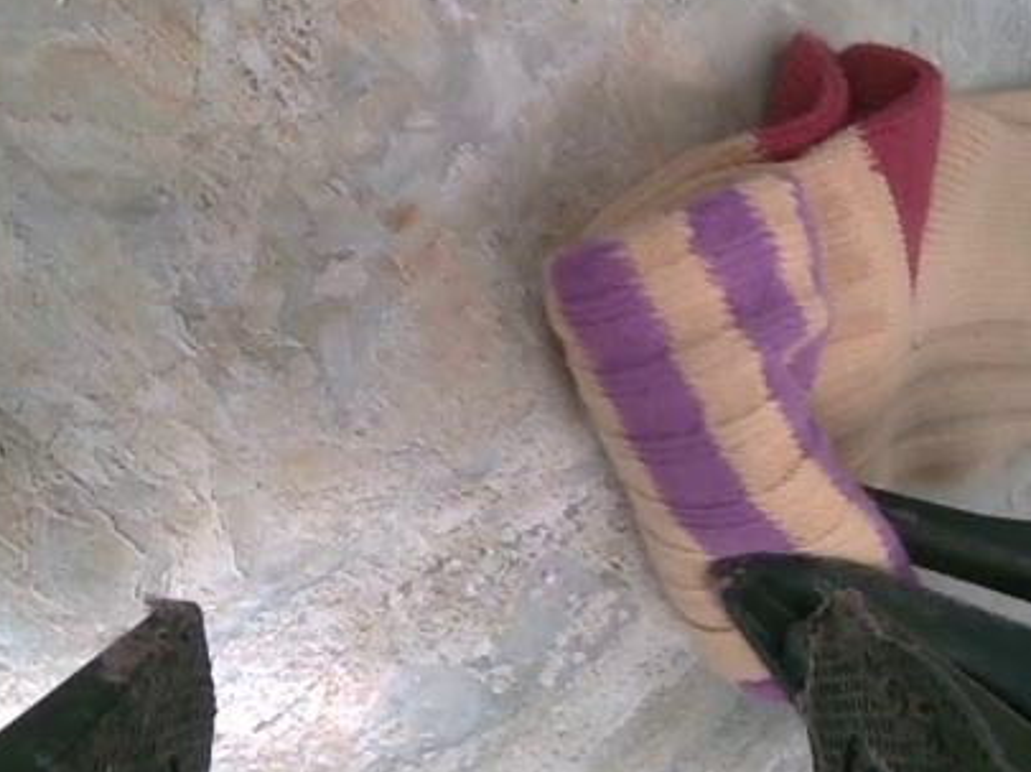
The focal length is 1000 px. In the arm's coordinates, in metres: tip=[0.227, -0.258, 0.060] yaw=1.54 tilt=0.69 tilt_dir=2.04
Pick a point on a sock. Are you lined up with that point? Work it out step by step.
Sock: pixel (680, 307)
Where the gripper would land if lowered straight down: (283, 495)
Offset right in the image ≈ 0.048 m
Offset up in the image ≈ 0.025 m
Image right, in the arm's axes = (cos(yaw), sin(yaw)) = (cos(1.54), sin(1.54)) = (0.031, 1.000)
Image up, in the arm's axes = (-sin(yaw), cos(yaw)) = (-1.000, 0.031)
Move = offset right · image right + offset up · image up = 0.048 · (0.031, 1.000) + 0.025 · (-1.000, 0.031) = (-0.024, 0.049) m
Goal = tip + move = (0.227, -0.258) + (-0.024, 0.049) = (0.203, -0.209) m
Distance to move = √((-0.024)² + 0.049²) = 0.055 m
Lined up (within 0.02 m)? 0.055 ≥ 0.02, so no
